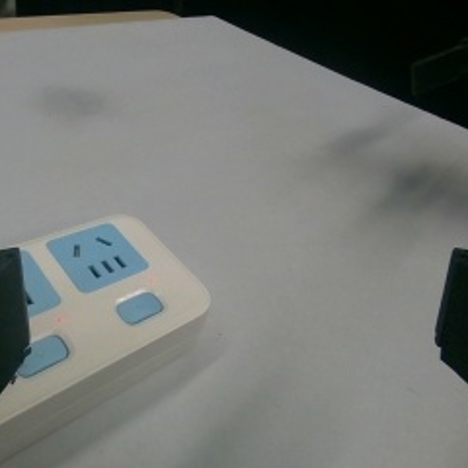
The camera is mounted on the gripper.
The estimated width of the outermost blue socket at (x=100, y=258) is 3 centimetres.
